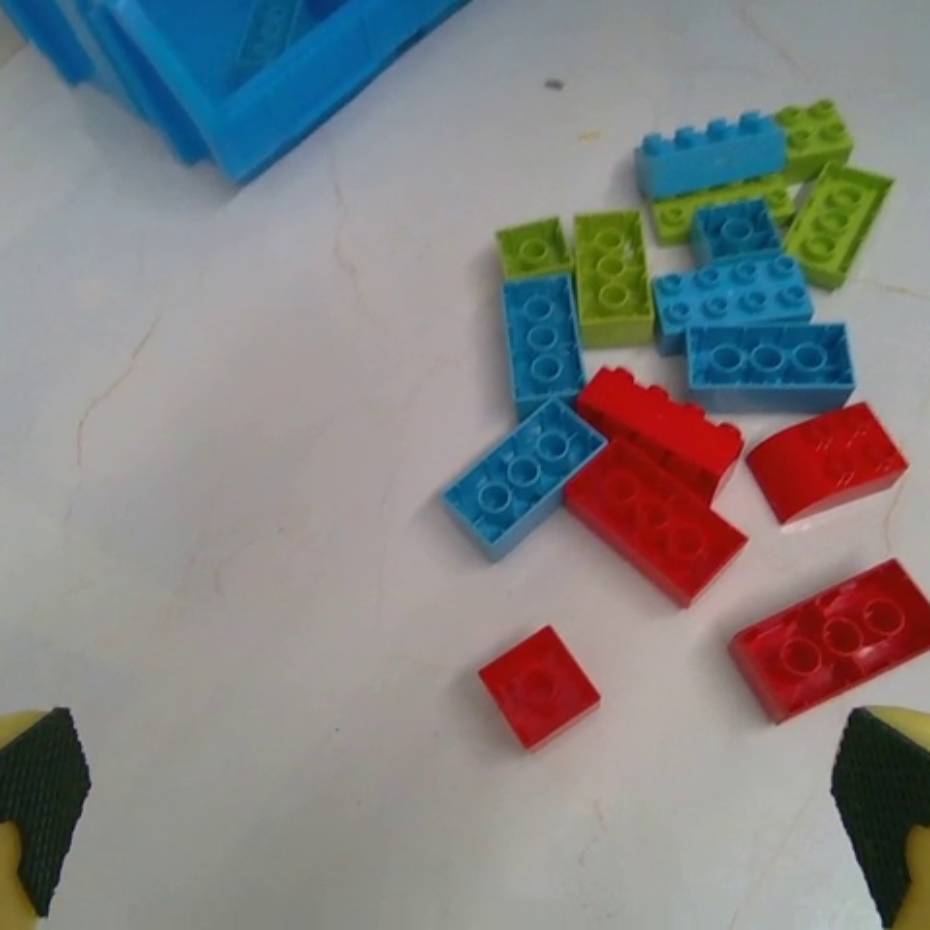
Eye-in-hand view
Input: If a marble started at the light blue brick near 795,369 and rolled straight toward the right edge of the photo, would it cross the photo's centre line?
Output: No.
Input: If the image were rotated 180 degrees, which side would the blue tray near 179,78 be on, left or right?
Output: Right.
